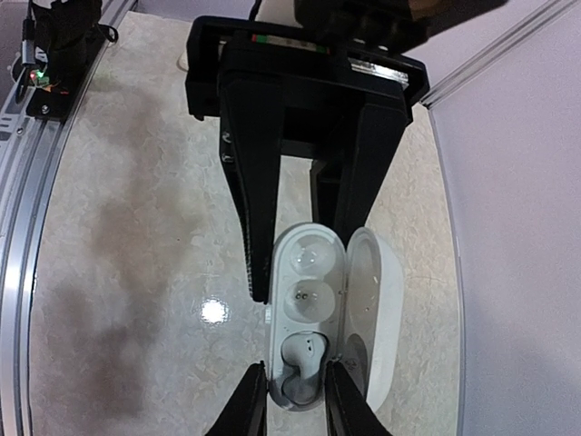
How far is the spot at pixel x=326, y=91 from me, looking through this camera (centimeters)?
roughly 10.6 centimeters
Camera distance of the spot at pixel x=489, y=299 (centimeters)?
roughly 51.8 centimeters
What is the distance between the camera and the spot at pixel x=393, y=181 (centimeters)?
roughly 55.7 centimeters
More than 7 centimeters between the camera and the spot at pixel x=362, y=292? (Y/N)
Y
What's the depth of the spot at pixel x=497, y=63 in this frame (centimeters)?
roughly 53.6 centimeters
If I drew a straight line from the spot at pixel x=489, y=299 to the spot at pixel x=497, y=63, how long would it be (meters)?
roughly 0.518 meters
